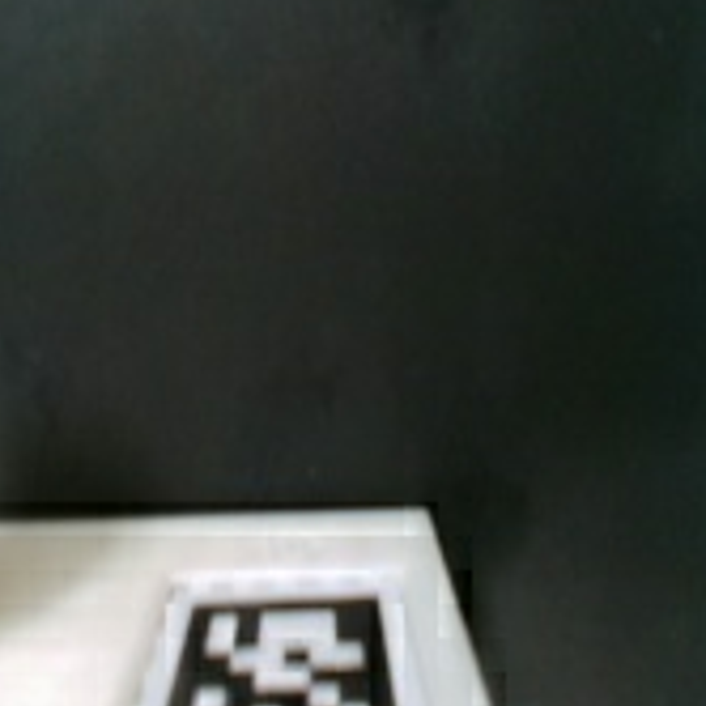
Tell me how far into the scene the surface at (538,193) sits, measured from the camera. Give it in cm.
about 9.0 cm
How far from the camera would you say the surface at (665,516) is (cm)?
about 9.6 cm
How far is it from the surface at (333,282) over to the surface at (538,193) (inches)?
about 1.1 in
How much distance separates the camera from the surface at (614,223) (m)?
about 0.091 m
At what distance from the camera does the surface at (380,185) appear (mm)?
about 88 mm
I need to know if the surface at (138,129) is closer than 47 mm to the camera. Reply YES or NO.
NO
